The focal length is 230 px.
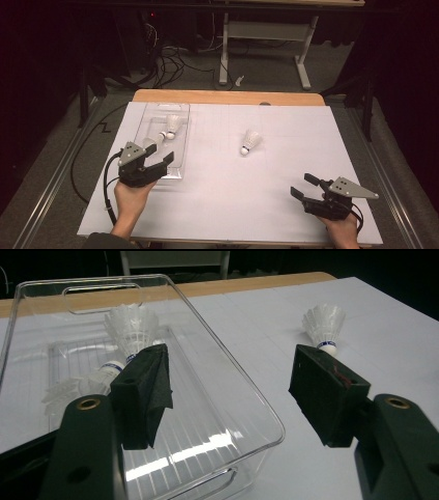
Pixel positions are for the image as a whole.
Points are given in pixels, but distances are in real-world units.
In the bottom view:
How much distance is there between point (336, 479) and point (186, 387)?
0.573ft

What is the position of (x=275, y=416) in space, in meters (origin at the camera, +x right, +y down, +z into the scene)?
(0.037, 0.027, 0.149)

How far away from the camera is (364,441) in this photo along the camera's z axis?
0.072 m

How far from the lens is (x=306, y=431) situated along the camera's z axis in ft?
0.775

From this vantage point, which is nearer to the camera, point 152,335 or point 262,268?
point 152,335

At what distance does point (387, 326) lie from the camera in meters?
0.427

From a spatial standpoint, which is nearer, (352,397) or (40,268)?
(352,397)

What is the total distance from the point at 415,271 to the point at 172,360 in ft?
2.358

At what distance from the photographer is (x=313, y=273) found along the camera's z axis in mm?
642

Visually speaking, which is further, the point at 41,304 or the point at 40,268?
the point at 40,268

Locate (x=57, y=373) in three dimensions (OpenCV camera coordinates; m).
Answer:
(-0.182, -0.003, 0.250)

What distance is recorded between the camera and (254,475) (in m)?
0.178

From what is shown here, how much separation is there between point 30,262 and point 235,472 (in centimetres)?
164.7

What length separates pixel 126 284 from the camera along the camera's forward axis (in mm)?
276

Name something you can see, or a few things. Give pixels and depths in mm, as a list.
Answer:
- tray [248, 407]: 177 mm

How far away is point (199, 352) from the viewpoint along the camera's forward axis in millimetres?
253

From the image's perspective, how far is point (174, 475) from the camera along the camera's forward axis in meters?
0.188

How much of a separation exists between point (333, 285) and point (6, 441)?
2.050ft
